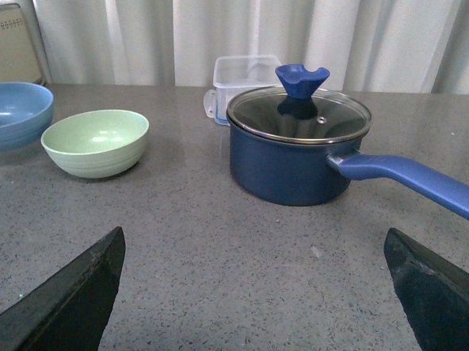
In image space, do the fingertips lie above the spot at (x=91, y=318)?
yes

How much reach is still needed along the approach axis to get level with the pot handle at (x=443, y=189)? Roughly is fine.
approx. 12 cm

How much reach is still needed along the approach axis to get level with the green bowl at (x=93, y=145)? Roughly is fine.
approx. 35 cm

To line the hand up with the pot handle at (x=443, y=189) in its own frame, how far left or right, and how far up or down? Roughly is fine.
right 16 cm / down 7 cm

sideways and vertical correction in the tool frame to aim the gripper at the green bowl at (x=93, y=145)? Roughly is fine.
left 20 cm / down 14 cm

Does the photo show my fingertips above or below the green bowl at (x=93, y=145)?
below

